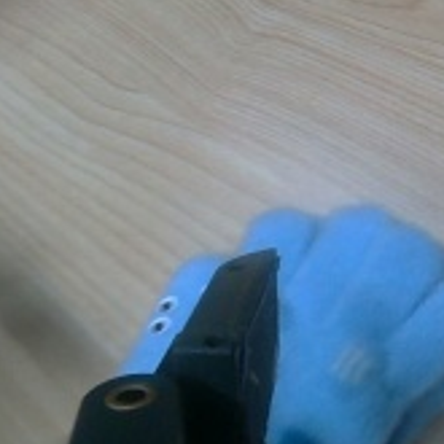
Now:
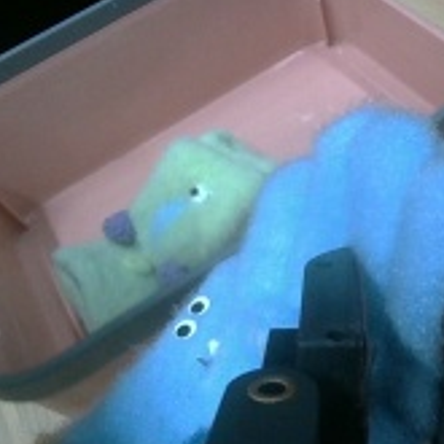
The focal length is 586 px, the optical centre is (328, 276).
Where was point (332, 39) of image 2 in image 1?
out of view
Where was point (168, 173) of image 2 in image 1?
out of view
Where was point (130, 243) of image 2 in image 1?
out of view
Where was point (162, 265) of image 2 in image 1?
out of view
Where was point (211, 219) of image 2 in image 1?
out of view
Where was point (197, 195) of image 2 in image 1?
out of view
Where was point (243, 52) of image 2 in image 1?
out of view
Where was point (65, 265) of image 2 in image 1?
out of view
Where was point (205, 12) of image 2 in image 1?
out of view
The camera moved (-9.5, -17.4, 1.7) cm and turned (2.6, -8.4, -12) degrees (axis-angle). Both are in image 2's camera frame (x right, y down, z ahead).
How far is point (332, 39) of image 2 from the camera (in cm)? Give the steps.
Same point in image 1: out of view, so can't triangulate
Depth by eye: about 38.6 cm
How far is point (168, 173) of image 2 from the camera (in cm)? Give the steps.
Same point in image 1: out of view, so can't triangulate
Depth by eye: about 28.4 cm
